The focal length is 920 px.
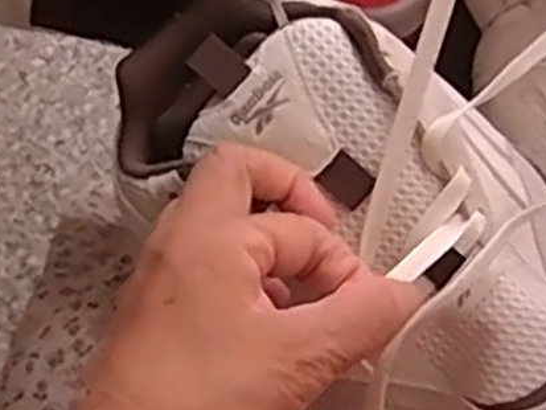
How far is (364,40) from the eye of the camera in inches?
13.56

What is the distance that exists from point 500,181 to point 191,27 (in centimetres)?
13.8

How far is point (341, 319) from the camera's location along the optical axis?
27.2cm

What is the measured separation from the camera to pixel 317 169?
13.41 inches

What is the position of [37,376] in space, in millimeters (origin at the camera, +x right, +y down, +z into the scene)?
(-97, 72, 396)

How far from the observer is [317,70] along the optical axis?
344 mm

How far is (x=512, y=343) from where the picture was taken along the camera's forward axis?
332mm

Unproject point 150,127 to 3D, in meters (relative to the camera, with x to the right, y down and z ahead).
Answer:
(-0.048, -0.030, 0.377)

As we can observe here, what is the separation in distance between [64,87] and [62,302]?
0.488 m

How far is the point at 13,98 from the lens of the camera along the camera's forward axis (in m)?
0.888

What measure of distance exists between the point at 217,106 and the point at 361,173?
2.33 inches

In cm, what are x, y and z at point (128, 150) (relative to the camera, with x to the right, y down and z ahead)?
(-5.6, -2.1, 37.3)

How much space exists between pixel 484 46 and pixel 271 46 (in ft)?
0.412

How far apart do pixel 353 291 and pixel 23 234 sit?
0.620 metres

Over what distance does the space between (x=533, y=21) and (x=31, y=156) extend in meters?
0.577

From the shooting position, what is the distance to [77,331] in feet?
1.315

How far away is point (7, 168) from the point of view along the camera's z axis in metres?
0.875

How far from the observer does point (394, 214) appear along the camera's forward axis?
33.9 centimetres
